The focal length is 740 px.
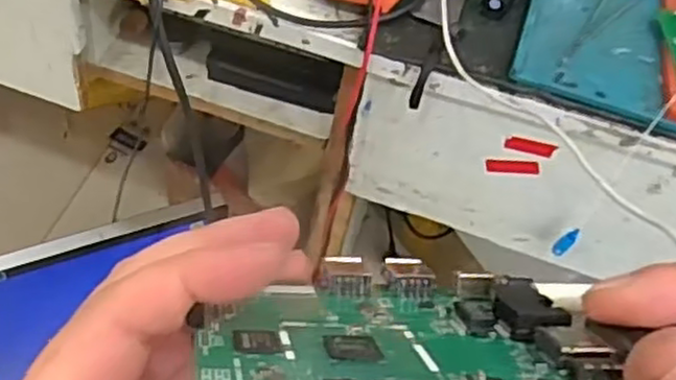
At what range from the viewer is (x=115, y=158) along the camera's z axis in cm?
145.4

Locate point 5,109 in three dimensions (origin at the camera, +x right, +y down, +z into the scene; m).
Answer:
(-0.706, -0.170, 1.471)

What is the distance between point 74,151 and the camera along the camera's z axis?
1437mm

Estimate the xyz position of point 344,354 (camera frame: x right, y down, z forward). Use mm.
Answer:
(0, 40, 189)

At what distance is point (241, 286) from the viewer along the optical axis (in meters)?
0.19

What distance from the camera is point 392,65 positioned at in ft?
1.85

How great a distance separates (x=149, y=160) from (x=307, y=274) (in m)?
1.21

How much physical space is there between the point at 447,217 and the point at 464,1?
0.652 feet

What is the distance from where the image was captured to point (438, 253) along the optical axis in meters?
1.31

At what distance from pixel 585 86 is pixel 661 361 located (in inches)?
16.31

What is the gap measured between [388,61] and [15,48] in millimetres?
368

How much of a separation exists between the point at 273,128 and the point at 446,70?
0.23 metres

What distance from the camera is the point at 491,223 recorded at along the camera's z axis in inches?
27.10

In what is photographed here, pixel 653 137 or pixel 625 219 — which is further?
pixel 625 219

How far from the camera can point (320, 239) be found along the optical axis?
0.80m

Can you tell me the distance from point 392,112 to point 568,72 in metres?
0.13

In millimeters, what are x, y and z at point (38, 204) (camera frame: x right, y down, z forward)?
(-595, 29, 1393)

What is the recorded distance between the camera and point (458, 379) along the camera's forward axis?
183mm

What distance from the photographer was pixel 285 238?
0.23 metres

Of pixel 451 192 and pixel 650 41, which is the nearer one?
pixel 650 41
